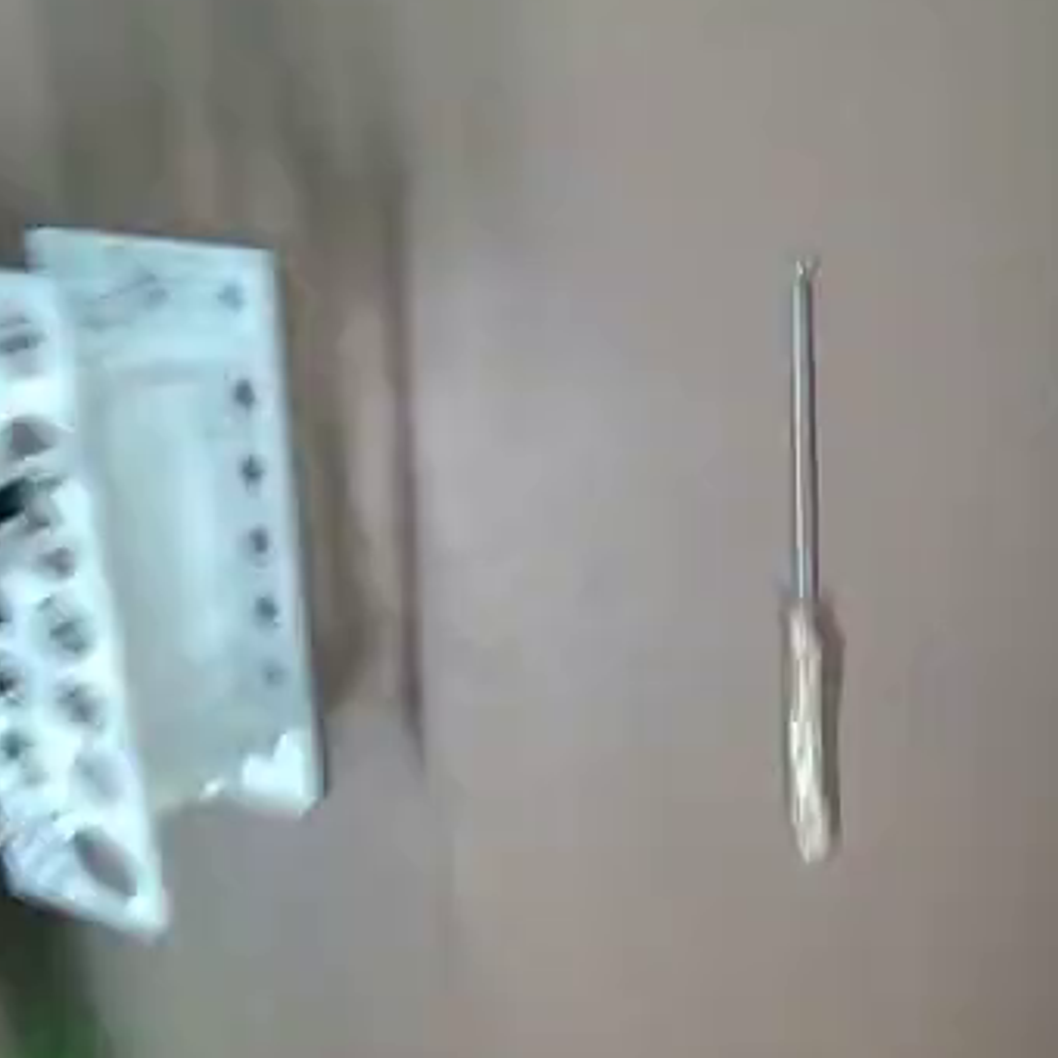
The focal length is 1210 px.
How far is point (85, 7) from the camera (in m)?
0.39
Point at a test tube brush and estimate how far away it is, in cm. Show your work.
Position in the image: (804, 592)
Edge pixels: (810, 259), (810, 863)
Apparent size = 863 - 259 = 604 px
Actual size ≈ 19.8 cm
Distance = focal length × actual size / apparent size = 1210 × 19.8 / 604 = 39.7 cm
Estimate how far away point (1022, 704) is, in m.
0.37
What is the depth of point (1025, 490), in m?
0.34
